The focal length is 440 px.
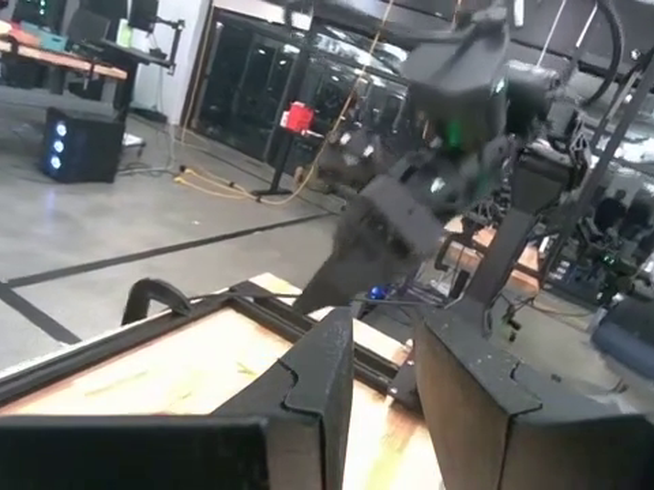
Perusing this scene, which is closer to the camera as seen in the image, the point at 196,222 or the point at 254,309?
the point at 254,309

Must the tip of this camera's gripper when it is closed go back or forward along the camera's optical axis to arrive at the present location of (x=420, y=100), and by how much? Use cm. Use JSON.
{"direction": "forward", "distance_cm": 17.9}

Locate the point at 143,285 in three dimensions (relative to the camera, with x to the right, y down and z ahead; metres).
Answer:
(-0.276, 0.061, 0.679)

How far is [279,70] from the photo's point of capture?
5353mm

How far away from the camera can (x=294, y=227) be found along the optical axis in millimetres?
4420

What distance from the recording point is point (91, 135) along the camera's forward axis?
3.510m

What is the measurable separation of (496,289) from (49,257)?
8.300ft

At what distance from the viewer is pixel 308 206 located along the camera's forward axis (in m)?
5.282

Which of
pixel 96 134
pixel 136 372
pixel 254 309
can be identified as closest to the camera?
pixel 136 372

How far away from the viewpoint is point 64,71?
362.3 cm

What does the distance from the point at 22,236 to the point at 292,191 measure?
125.78 inches

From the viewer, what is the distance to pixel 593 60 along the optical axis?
383.5cm

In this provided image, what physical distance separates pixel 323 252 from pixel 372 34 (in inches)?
101.47

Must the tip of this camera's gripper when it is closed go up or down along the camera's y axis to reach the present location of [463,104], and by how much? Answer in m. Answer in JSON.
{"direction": "up", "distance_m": 0.110}

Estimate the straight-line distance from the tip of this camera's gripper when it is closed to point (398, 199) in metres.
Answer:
0.167

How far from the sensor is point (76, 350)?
1.748 ft

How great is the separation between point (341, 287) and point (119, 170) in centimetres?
437.7

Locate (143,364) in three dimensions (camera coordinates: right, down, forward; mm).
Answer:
(-232, 152, 568)

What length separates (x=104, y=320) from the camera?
6.825ft

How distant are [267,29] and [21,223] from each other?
12.483 feet

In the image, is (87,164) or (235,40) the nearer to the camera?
(87,164)

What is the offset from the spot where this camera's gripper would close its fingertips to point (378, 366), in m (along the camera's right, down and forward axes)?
(0.070, 0.181, 0.614)

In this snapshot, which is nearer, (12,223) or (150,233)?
(12,223)

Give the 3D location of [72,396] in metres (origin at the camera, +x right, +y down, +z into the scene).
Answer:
(-0.274, 0.164, 0.485)

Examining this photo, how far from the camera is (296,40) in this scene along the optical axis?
5.226 m

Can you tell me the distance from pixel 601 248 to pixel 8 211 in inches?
129.51

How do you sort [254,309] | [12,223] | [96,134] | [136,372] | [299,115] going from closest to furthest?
1. [136,372]
2. [254,309]
3. [12,223]
4. [96,134]
5. [299,115]
